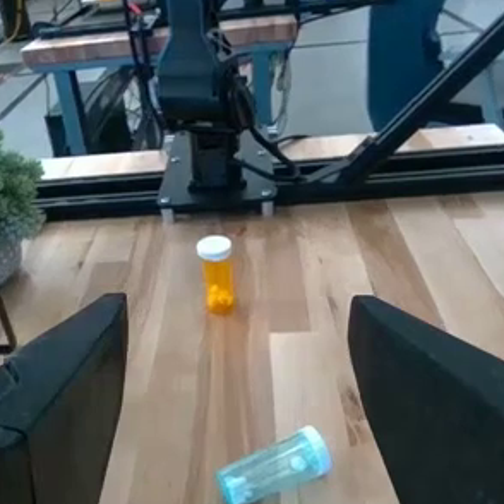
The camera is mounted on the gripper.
Input: how long the blue bottle located at (292, 462) in real life
(in cm) Round it. Answer in JSON.
Output: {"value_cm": 6}
Input: nearer the camera? the orange bottle located at (213, 247) or the blue bottle located at (292, 462)
Answer in JSON.
Output: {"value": "blue bottle"}
